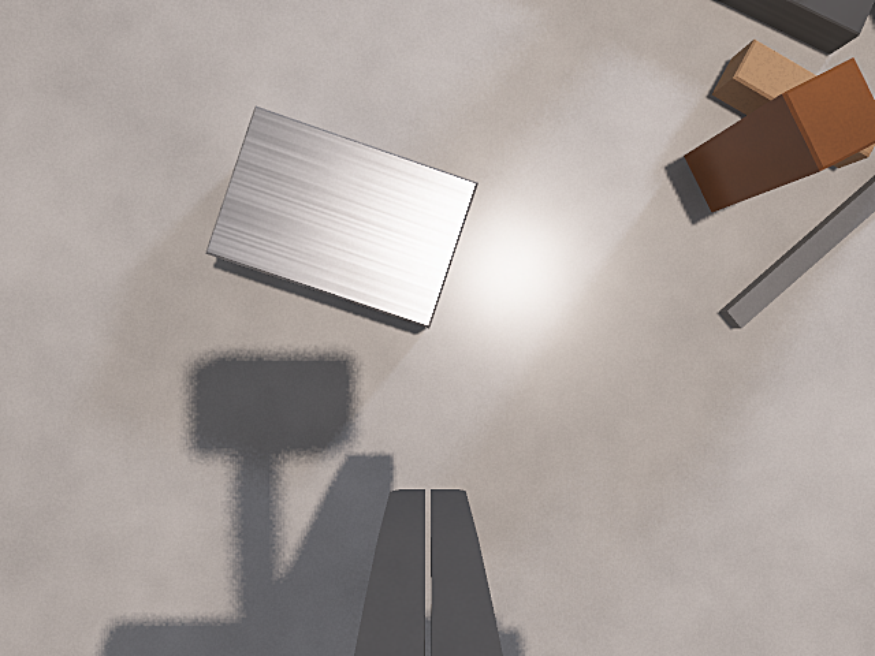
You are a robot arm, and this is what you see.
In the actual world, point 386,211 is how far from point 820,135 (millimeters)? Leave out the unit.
122
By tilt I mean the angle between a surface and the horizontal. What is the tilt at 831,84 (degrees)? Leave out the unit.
0
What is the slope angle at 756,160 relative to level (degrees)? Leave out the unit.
90
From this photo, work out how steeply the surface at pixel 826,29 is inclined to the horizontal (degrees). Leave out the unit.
90
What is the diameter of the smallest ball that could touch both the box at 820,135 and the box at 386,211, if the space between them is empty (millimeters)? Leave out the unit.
79
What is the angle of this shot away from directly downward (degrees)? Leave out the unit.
2
